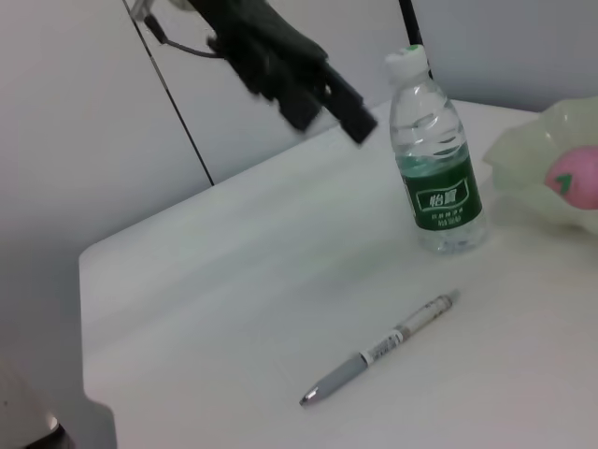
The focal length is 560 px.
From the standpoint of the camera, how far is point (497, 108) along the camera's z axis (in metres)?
0.77

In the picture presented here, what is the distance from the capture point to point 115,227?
887 millimetres

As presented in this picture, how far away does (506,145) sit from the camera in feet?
1.76

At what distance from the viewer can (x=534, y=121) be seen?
1.857ft

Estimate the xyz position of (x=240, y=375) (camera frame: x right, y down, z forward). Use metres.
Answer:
(-0.052, 0.121, 0.458)

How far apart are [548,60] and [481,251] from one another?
0.34 metres

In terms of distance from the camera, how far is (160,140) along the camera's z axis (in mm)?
873

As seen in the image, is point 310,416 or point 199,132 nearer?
point 310,416

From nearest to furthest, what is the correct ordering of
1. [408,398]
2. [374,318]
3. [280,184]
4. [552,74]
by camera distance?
[408,398] → [374,318] → [552,74] → [280,184]

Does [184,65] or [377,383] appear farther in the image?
[184,65]

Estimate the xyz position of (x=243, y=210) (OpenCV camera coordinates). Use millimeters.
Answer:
(-85, -20, 772)

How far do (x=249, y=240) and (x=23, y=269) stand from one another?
1.293ft

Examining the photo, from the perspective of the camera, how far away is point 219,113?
893mm

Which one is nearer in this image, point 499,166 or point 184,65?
point 499,166

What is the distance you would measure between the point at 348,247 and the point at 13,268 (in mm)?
545

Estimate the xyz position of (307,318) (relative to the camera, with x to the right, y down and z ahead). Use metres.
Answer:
(0.002, 0.081, 0.494)

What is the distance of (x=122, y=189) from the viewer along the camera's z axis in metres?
0.87

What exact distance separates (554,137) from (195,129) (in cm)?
53.5

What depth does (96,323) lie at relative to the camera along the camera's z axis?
632 mm

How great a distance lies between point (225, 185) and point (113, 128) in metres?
0.18

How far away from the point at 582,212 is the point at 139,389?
382 mm

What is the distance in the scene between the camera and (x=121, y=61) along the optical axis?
0.82m

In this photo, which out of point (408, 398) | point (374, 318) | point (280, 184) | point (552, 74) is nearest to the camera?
point (408, 398)
